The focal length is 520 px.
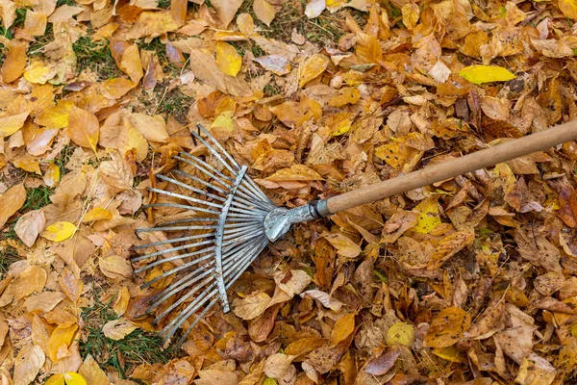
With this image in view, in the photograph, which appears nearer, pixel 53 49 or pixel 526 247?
pixel 526 247

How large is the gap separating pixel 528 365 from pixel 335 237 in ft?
2.68

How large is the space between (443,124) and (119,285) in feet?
5.00

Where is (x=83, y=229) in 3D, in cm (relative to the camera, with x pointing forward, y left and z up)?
(228, 90, -16)

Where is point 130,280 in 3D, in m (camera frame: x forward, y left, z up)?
(2.22, 0.68, -0.38)

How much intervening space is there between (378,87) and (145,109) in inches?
43.5

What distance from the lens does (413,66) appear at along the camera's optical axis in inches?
94.3

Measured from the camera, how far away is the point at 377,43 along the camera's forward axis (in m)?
2.43

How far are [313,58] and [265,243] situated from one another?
0.96m

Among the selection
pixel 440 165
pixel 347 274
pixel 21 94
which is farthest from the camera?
pixel 21 94

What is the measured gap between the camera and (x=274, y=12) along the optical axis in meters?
2.63

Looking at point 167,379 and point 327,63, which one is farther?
point 327,63

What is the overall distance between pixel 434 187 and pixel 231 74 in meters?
1.10

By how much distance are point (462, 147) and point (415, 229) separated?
39cm

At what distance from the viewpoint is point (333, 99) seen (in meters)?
2.38

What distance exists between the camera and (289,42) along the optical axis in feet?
8.50

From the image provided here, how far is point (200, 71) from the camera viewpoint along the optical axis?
8.27 feet

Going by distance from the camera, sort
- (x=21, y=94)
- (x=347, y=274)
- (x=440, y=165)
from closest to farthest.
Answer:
1. (x=440, y=165)
2. (x=347, y=274)
3. (x=21, y=94)

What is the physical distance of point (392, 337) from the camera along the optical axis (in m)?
1.94

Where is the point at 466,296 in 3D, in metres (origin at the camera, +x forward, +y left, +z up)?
(1.91, -0.66, -0.39)

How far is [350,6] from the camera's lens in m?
2.62

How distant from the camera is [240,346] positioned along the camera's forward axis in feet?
6.85

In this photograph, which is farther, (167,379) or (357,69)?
(357,69)
